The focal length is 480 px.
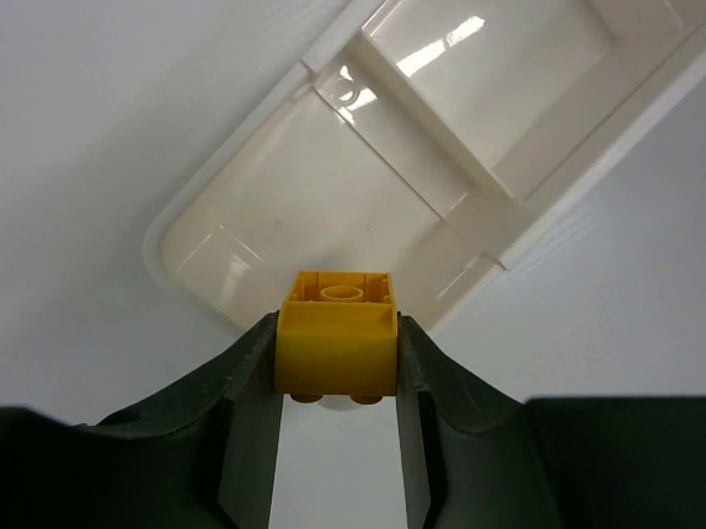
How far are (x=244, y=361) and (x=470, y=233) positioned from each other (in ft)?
0.396

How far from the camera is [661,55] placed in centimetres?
17.3

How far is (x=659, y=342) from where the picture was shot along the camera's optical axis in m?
0.258

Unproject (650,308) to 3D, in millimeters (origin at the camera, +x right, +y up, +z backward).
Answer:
(158, -23, -251)

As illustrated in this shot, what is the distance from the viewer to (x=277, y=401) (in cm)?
12.7

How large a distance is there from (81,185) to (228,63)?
0.079 meters

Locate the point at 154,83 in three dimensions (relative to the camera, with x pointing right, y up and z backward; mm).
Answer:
(-79, 72, -192)

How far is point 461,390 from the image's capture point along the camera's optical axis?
0.277 ft

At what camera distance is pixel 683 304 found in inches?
9.96

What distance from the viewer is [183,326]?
0.223 m

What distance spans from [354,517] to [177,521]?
0.232 metres

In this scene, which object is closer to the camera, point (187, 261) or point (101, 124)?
point (187, 261)

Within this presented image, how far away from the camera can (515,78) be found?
0.205 m

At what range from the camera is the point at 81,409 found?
0.229 m

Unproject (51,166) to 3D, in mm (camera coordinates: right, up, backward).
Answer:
(-123, 40, -196)

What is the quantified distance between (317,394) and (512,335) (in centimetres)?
15.1

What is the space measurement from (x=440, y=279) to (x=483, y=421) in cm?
12.6

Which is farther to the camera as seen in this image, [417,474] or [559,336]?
[559,336]

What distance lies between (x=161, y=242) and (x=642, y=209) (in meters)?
0.220

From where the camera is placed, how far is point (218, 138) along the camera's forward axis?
201mm

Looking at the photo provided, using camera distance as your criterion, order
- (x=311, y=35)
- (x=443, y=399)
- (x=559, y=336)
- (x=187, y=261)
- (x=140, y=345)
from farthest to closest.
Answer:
(x=559, y=336)
(x=140, y=345)
(x=311, y=35)
(x=187, y=261)
(x=443, y=399)

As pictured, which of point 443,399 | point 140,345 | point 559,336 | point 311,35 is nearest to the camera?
point 443,399

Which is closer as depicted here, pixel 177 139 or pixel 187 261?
pixel 187 261
